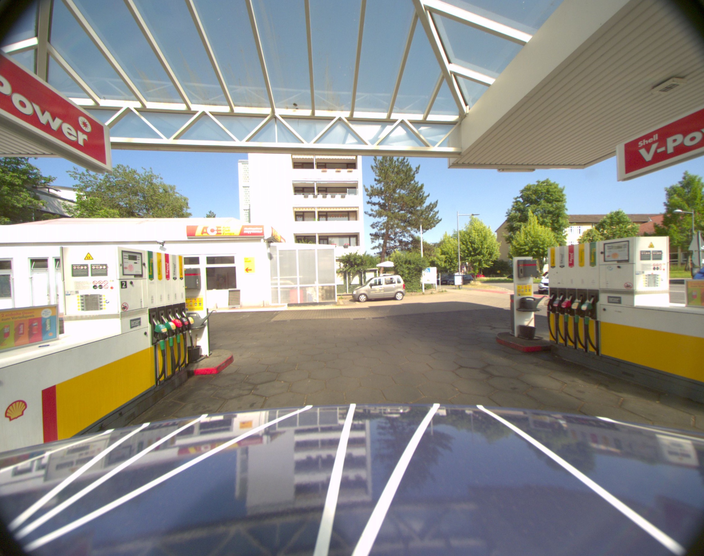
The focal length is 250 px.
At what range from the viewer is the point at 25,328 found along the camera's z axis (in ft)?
6.90

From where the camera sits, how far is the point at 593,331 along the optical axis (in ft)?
12.1

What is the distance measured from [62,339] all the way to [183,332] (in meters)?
1.25

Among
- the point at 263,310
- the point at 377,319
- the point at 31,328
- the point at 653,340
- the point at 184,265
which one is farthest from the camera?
the point at 184,265

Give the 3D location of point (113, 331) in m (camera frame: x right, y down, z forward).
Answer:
(-2.51, 0.53, 2.59)

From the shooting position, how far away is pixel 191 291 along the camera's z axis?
14.2ft

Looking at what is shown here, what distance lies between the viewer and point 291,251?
44.5 ft

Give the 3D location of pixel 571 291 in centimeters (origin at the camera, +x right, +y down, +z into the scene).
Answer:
(355, 18, 402)

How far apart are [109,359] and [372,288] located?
45.2 ft

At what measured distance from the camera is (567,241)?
171 ft

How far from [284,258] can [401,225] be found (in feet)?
50.4

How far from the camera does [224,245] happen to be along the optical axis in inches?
505

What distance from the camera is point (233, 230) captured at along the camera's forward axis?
41.2ft

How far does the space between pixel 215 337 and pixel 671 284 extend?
31.6ft

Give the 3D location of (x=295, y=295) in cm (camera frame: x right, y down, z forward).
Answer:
(-322, 81, 1382)

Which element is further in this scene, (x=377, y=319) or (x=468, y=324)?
(x=377, y=319)

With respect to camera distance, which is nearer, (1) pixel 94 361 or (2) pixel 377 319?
(1) pixel 94 361

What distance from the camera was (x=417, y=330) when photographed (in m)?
7.67

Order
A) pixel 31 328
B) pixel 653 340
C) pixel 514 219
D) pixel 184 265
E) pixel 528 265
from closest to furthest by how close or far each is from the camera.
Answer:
1. pixel 31 328
2. pixel 653 340
3. pixel 528 265
4. pixel 184 265
5. pixel 514 219

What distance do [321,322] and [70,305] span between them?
23.9 ft

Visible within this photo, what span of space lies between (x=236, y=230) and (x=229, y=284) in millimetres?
6154

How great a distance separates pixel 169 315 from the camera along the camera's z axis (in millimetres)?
3504

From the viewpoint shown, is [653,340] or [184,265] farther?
[184,265]
